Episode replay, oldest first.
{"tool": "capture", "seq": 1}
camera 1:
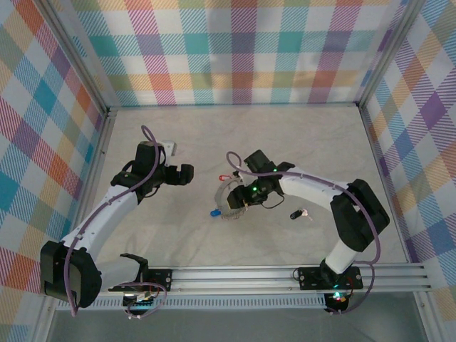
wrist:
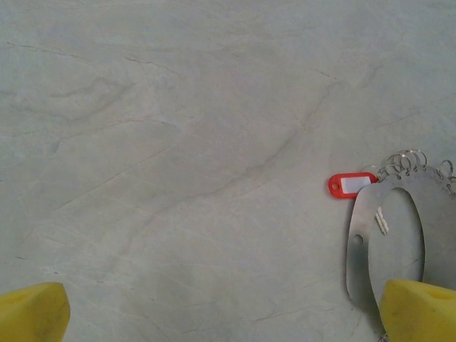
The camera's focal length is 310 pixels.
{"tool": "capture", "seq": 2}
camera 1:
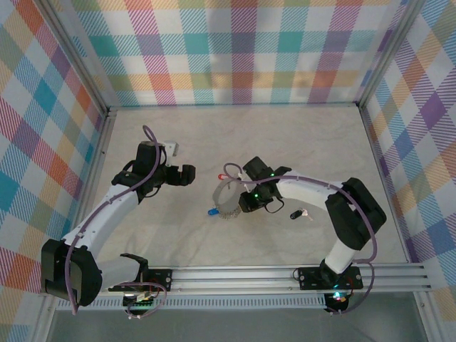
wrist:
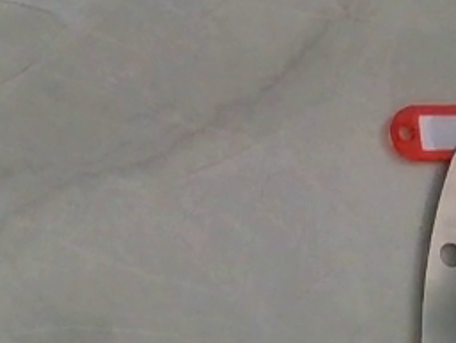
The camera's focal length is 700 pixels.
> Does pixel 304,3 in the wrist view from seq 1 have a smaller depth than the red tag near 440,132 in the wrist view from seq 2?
nope
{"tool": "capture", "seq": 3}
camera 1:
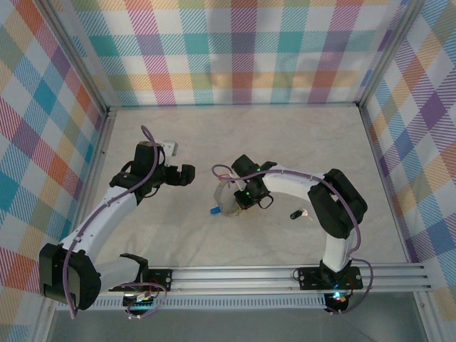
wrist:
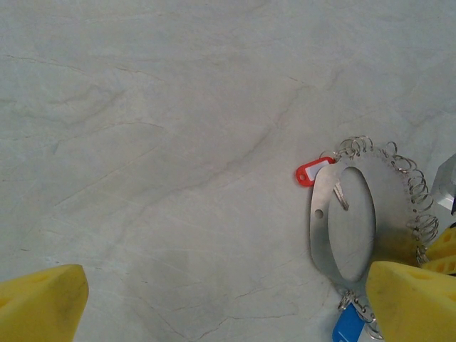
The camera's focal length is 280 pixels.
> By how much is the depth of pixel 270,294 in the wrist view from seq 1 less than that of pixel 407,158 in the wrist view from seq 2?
3.7 centimetres
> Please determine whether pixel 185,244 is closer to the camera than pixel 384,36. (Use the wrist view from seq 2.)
yep
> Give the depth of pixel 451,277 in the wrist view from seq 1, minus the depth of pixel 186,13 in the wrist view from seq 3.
-5.5 centimetres
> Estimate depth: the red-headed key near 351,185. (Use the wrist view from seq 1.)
28.1 centimetres
